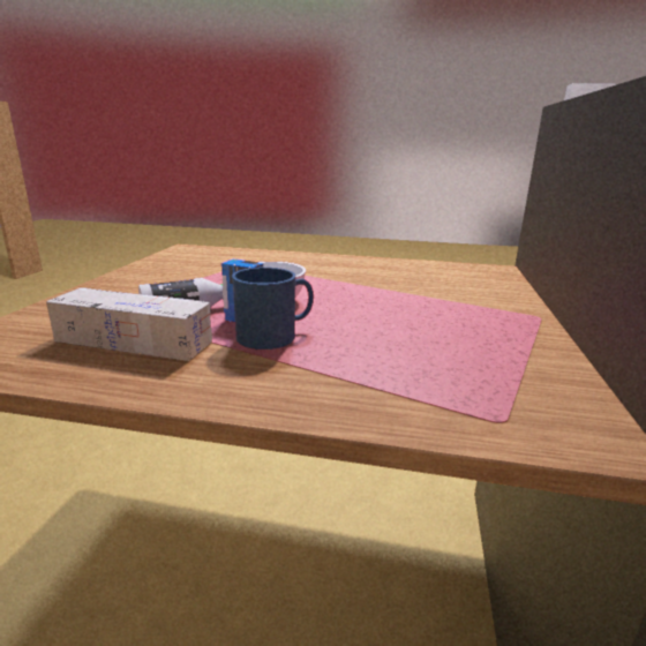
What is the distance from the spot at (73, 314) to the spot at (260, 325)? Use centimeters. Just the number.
26.2
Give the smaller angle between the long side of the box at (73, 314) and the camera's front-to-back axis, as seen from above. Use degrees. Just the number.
76
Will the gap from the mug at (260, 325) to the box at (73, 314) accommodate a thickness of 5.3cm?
Nope
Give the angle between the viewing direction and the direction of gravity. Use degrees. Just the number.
69
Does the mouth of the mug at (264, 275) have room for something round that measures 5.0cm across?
Yep
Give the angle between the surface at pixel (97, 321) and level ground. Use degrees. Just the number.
90
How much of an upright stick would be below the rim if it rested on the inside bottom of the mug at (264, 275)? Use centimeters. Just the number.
9.4
